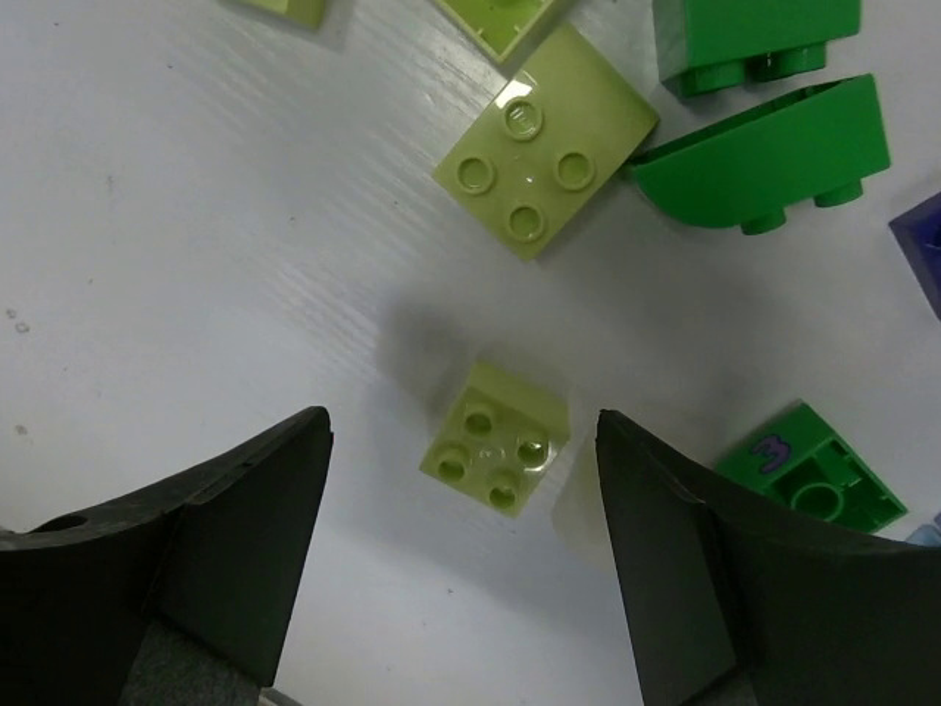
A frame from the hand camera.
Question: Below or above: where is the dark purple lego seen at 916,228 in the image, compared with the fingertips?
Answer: Above.

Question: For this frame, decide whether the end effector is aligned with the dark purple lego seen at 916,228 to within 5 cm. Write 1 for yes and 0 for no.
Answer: 0

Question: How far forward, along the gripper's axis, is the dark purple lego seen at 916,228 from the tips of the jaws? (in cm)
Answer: About 3.2 cm.

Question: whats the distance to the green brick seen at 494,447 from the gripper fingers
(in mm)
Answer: About 14 mm.

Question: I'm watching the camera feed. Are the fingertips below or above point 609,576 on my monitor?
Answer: Above.

